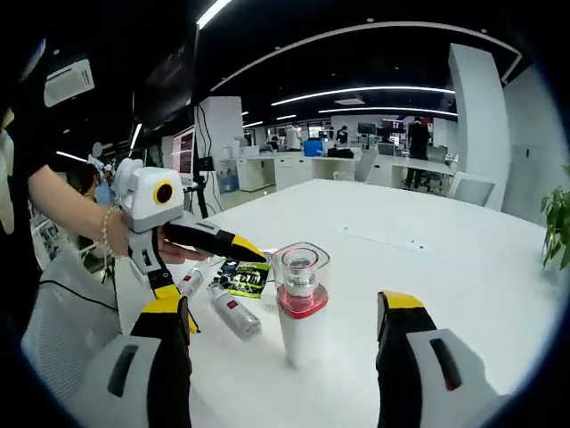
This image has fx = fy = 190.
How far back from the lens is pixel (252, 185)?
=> About 394.4 cm.
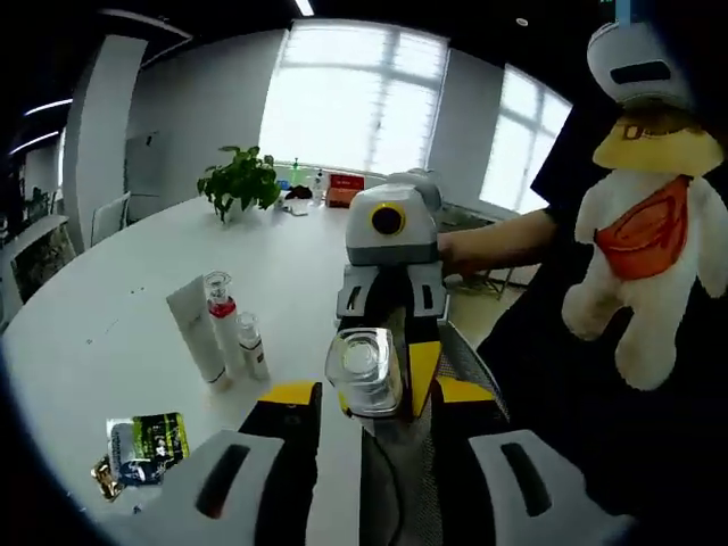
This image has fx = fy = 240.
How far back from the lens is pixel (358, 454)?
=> About 25.9 cm.
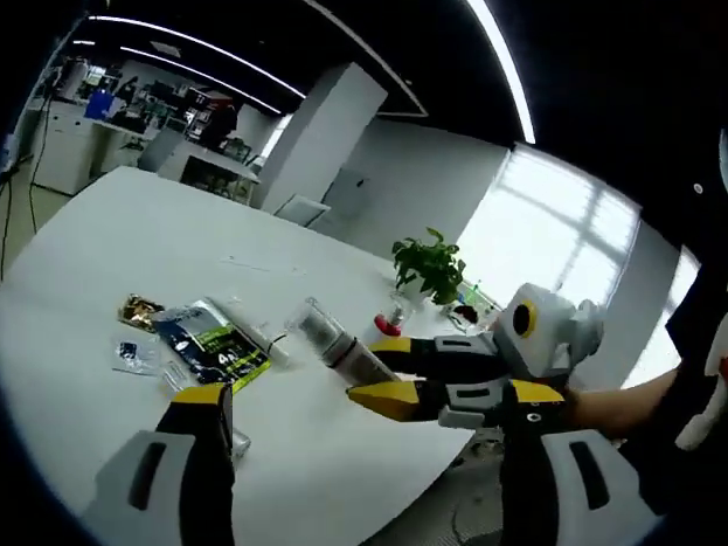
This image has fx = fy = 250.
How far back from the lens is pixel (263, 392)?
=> About 27.5 cm.
